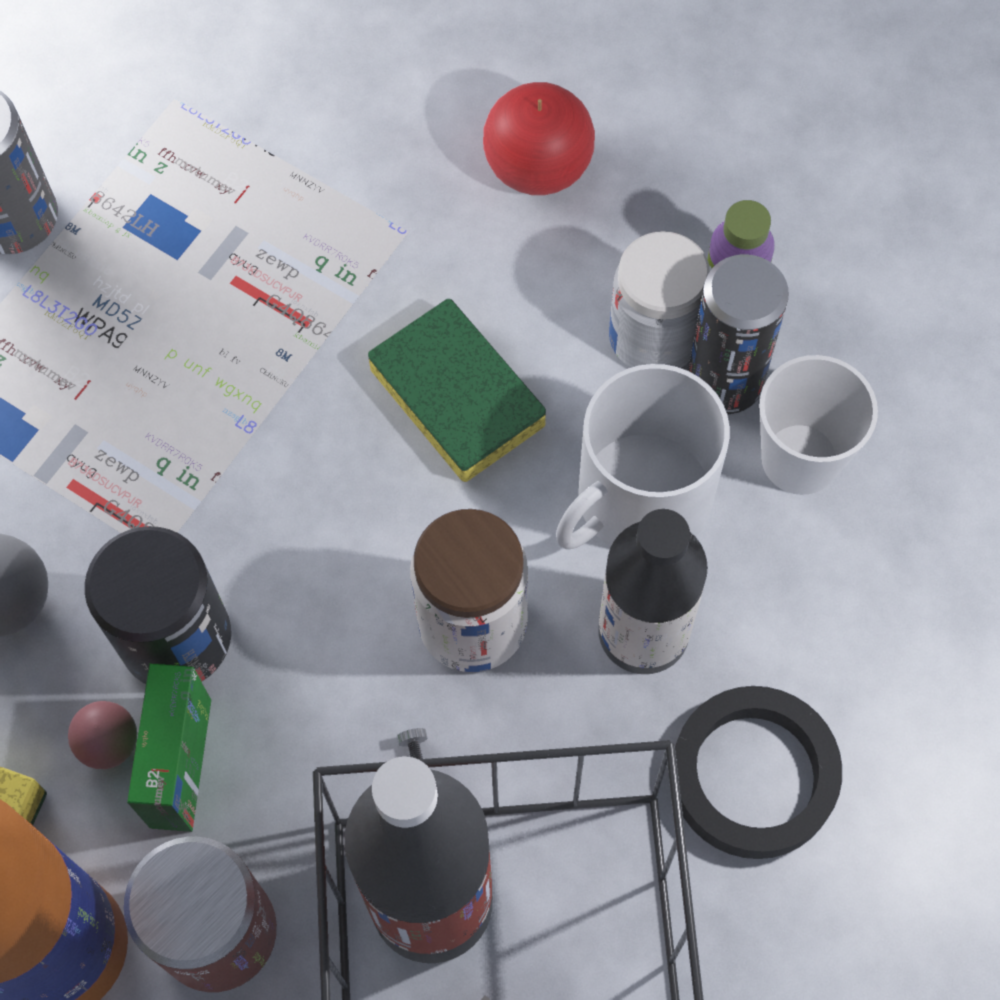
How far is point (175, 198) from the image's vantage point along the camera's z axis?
4.368 feet

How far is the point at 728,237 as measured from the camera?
3.962 feet

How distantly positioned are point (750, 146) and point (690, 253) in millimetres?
182

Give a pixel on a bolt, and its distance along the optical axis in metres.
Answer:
(412, 741), 1.164 metres

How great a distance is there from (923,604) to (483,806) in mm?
319

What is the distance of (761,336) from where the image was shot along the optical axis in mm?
1155

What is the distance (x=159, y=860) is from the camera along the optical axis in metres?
1.040

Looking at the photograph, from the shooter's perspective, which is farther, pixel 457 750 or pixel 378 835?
pixel 457 750

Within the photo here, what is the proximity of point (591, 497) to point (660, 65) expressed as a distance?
0.401 metres

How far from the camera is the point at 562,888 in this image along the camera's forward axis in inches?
44.93

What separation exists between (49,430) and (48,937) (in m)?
0.415

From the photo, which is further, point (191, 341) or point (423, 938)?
point (191, 341)

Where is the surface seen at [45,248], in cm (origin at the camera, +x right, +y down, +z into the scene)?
(-32.6, -18.0, 131.7)

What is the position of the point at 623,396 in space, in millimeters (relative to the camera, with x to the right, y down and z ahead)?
(80, -67, 1188)

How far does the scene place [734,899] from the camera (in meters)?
1.138

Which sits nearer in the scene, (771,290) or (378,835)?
(378,835)

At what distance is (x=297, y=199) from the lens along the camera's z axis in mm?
1330

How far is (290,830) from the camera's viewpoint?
115.6cm
